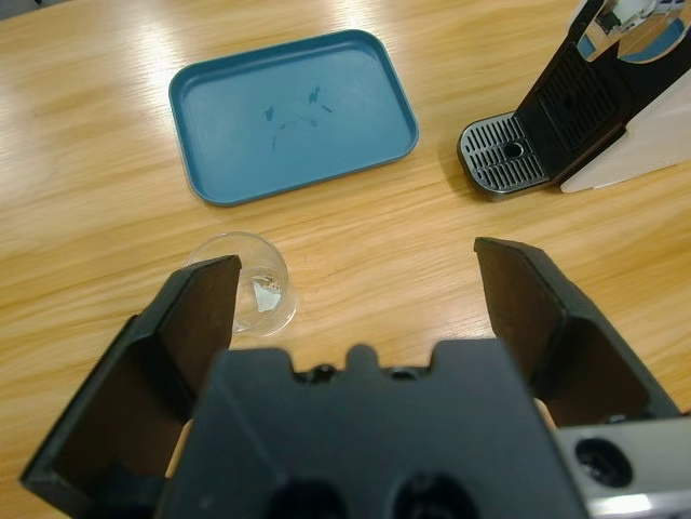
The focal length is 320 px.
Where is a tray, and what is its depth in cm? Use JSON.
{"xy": [293, 114], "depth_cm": 34.4}
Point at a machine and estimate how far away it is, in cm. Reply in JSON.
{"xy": [605, 85], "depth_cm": 23.4}
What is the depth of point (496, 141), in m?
0.323
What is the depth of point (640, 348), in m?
0.306
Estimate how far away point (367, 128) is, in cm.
34.4
